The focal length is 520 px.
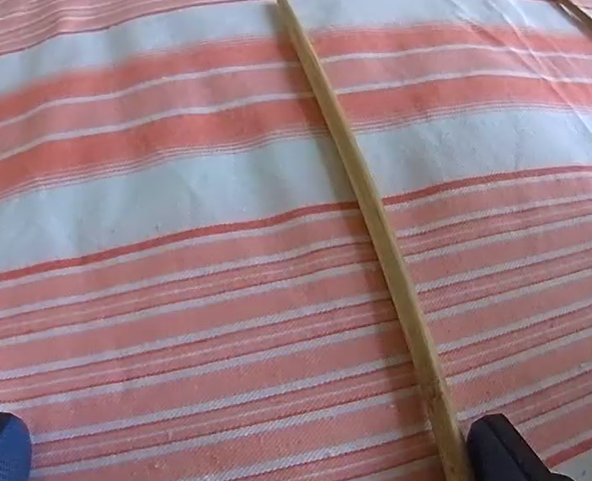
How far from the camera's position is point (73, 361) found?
113 mm

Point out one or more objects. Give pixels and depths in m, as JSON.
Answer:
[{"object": "pale chopstick", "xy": [392, 264], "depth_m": 0.135}]

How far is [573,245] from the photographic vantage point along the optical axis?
0.144 meters

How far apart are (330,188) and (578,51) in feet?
0.519

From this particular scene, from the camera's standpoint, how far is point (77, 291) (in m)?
0.124

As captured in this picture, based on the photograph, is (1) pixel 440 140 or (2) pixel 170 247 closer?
(2) pixel 170 247

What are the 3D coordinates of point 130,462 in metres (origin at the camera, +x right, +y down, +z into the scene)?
(-0.035, 0.048, 0.101)

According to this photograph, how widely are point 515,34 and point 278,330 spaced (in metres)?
0.175

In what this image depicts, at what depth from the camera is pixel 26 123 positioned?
156 mm

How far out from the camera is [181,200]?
0.464 feet

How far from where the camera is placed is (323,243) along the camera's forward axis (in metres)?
0.137

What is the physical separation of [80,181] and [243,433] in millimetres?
87

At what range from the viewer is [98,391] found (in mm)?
110

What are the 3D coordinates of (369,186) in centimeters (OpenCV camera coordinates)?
(2.1, -1.6, 14.9)

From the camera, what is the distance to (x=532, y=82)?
0.611ft

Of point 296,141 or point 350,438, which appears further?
point 296,141

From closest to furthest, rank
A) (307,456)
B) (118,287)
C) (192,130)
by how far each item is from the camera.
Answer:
1. (307,456)
2. (118,287)
3. (192,130)

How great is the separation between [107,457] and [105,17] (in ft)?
0.564
